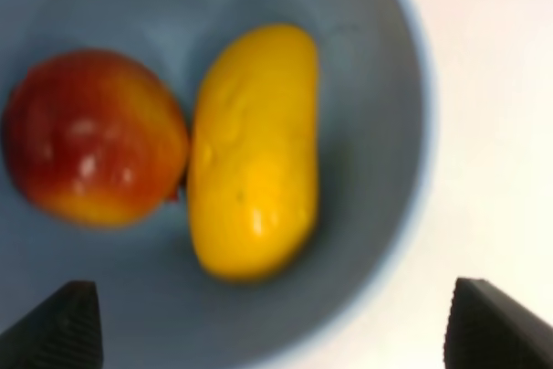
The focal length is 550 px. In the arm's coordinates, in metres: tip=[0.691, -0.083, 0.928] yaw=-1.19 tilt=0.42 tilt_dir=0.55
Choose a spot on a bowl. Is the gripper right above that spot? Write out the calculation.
Bowl: at (179, 325)
Where the gripper would land: (278, 259)
Offset right in the image ≈ -0.040 m
Offset up in the image ≈ -0.026 m
Image right, in the arm's axes = (cos(yaw), sin(yaw)) = (cos(-1.19), sin(-1.19)) = (0.372, -0.928)
Image up, in the arm's axes = (-sin(yaw), cos(yaw)) = (0.928, 0.372)
Move = offset right × image right + offset up × image up = -0.040 × (0.372, -0.928) + (-0.026) × (0.928, 0.372) = (-0.039, 0.027) m
New position = tip + move = (0.691, -0.083) + (-0.039, 0.027) = (0.652, -0.056) m
Distance to move = √((-0.039)² + 0.027²) = 0.047 m
Lined up (within 0.02 m)? 0.047 ≥ 0.02, so no
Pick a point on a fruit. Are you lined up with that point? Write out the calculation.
Fruit: at (254, 154)
Where the gripper would land: (278, 259)
Offset right in the image ≈ -0.010 m
Offset up in the image ≈ 0.042 m
Image right, in the arm's axes = (cos(yaw), sin(yaw)) = (cos(-1.19), sin(-1.19)) = (0.372, -0.928)
Image up, in the arm's axes = (-sin(yaw), cos(yaw)) = (0.928, 0.372)
Move = offset right × image right + offset up × image up = -0.010 × (0.372, -0.928) + 0.042 × (0.928, 0.372) = (0.035, 0.025) m
New position = tip + move = (0.691, -0.083) + (0.035, 0.025) = (0.726, -0.058) m
Distance to move = √(0.035² + 0.025²) = 0.043 m
Lined up (within 0.02 m)? 0.043 ≥ 0.02, so no
